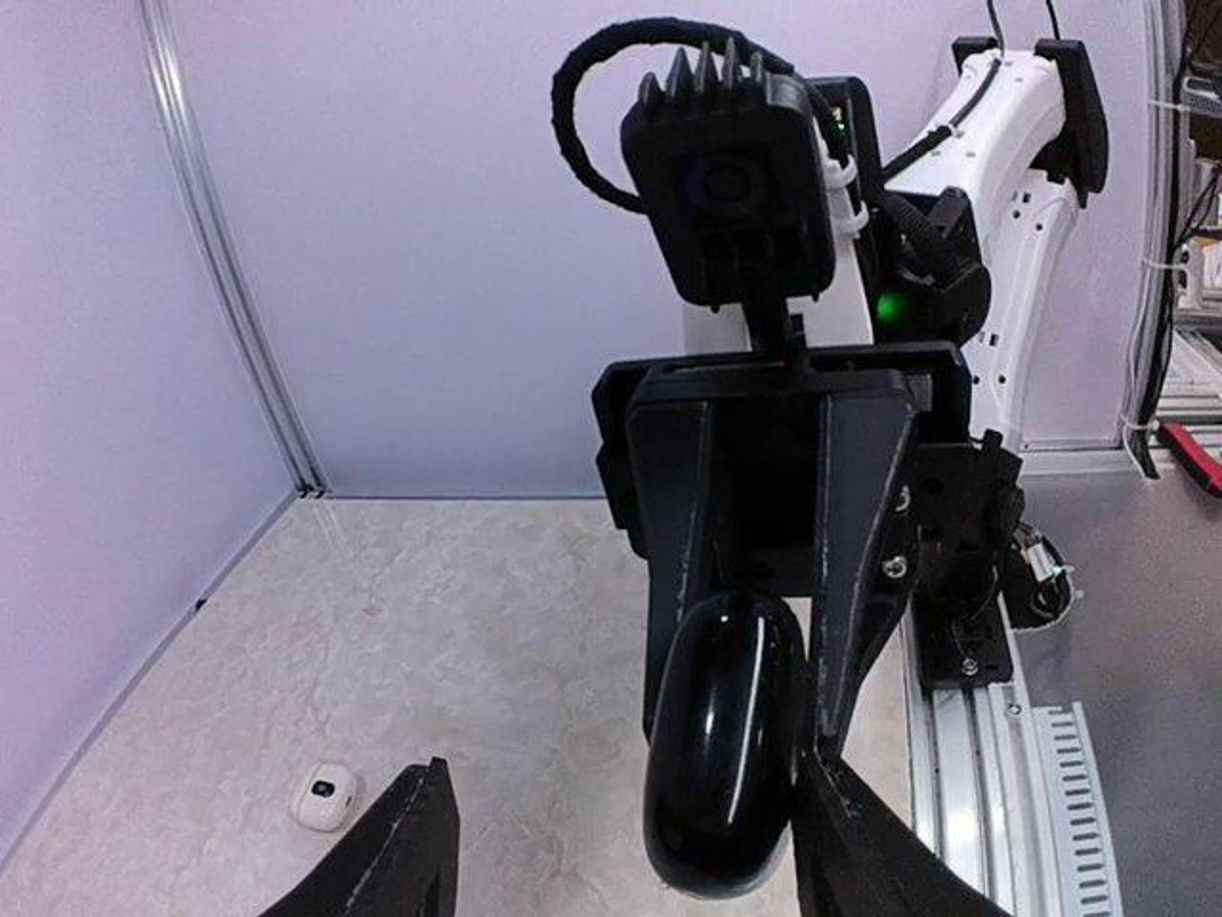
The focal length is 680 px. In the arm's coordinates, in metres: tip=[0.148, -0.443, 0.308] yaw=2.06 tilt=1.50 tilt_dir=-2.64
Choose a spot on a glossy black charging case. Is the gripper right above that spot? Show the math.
Glossy black charging case: pixel (722, 774)
Spot straight below the gripper: (623, 798)
Error right in the image ≈ 0.015 m
Error up in the image ≈ -0.002 m
Image right, in the arm's axes = (cos(yaw), sin(yaw)) = (cos(2.06), sin(2.06)) = (-0.470, 0.883)
Image up, in the arm's axes = (-sin(yaw), cos(yaw)) = (-0.883, -0.470)
Move = error right · image right + error up · image up = 0.015 · (-0.470, 0.883) + (-0.002) · (-0.883, -0.470) = (-0.005, 0.014) m
Goal = tip + move = (0.148, -0.443) + (-0.005, 0.014) = (0.143, -0.429) m
Distance to move = √((-0.005)² + 0.014²) = 0.015 m
Lined up (within 0.02 m)? 0.015 < 0.02, so yes
